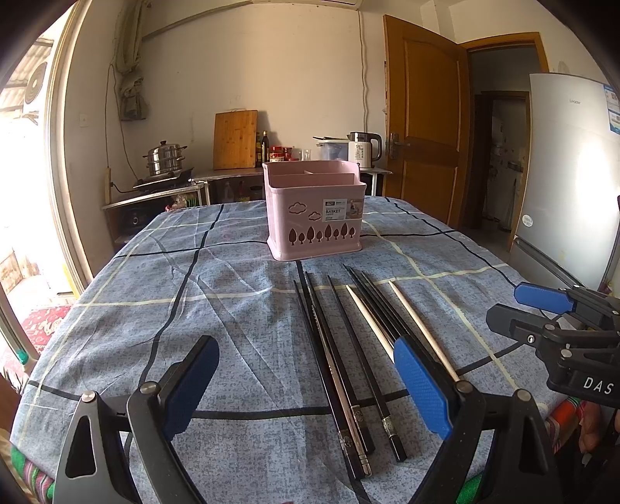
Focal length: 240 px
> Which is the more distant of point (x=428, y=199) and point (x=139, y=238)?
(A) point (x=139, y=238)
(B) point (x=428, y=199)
(B)
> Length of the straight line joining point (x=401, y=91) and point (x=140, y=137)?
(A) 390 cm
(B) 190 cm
(B)
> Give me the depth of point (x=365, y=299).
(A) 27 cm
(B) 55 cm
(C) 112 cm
(A)
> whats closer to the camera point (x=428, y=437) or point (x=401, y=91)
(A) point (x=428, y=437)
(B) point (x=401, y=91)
(A)
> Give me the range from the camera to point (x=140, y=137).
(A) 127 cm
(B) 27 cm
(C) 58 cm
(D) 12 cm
(A)
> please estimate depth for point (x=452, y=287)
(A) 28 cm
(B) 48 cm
(A)
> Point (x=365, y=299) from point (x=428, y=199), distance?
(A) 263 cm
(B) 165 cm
(B)
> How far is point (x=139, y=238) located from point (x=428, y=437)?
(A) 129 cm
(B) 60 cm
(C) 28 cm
(B)
